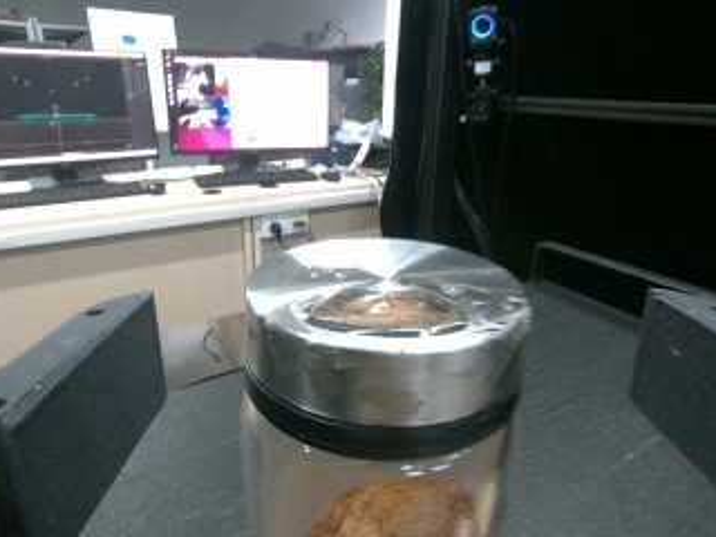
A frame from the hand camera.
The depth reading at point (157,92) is 1.71 m.
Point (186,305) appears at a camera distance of 1.54 m.
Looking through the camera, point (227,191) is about 1.61 m away.
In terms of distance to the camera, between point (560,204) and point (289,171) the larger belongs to point (289,171).
